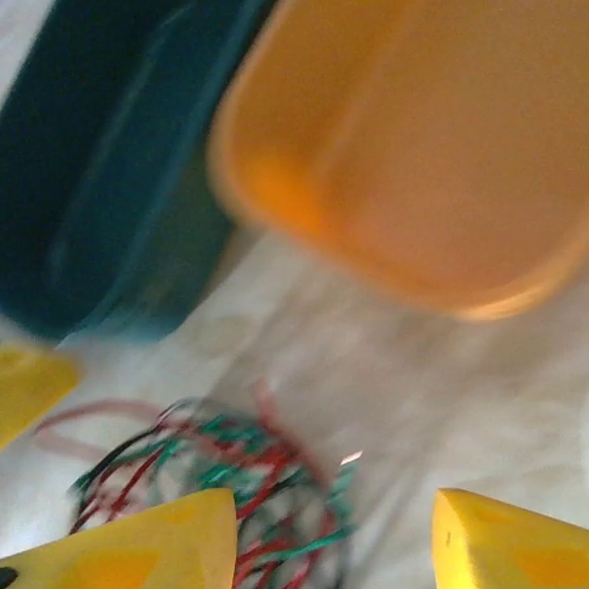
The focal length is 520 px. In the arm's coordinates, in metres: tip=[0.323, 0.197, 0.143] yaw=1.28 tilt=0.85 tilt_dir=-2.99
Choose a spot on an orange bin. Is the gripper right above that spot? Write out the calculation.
Orange bin: pixel (457, 147)
Going straight down, the gripper lands at: (475, 493)
Gap right in the image ≈ 0.006 m (as if seen from straight overhead; perspective puts the point's pixel left of the landing spot)
Gap up in the image ≈ 0.154 m
Image right, in the arm's axes = (cos(yaw), sin(yaw)) = (cos(1.28), sin(1.28)) = (0.287, 0.958)
Image up, in the arm's axes = (-sin(yaw), cos(yaw)) = (-0.958, 0.287)
Move = gap right × image right + gap up × image up = 0.006 × (0.287, 0.958) + 0.154 × (-0.958, 0.287) = (-0.146, 0.050) m
New position = tip + move = (0.323, 0.197) + (-0.146, 0.050) = (0.177, 0.247) m
Length of the move = √((-0.146)² + 0.050²) = 0.154 m
Lined up (within 0.02 m)? 0.154 ≥ 0.02, so no
